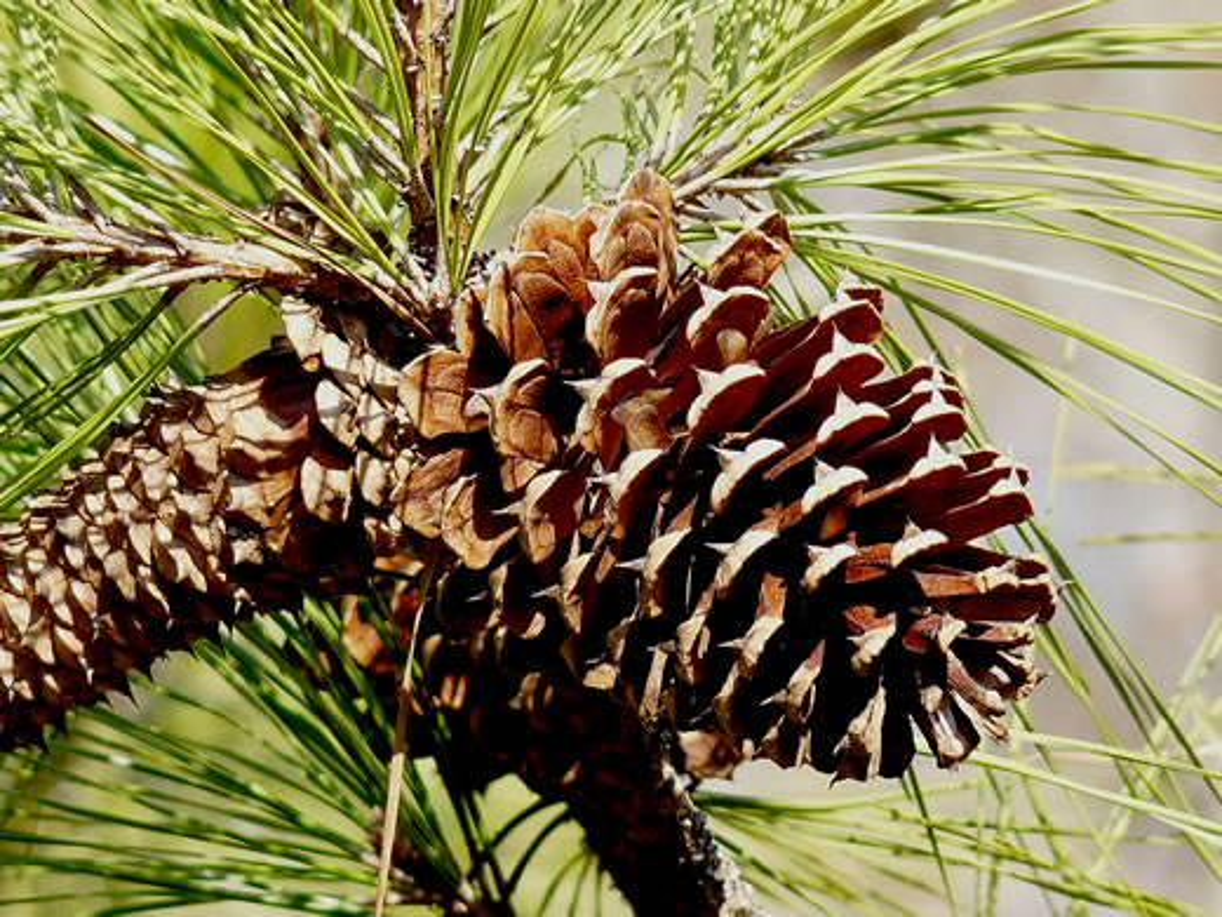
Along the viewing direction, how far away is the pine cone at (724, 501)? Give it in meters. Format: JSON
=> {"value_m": 0.350}
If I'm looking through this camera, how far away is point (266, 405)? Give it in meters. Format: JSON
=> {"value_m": 0.371}
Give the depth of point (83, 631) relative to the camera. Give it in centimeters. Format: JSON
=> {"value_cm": 38.1}
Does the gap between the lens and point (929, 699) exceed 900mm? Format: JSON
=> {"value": false}
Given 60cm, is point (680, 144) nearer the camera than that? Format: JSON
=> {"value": true}
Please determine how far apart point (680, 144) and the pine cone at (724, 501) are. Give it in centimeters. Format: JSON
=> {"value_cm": 8.9}
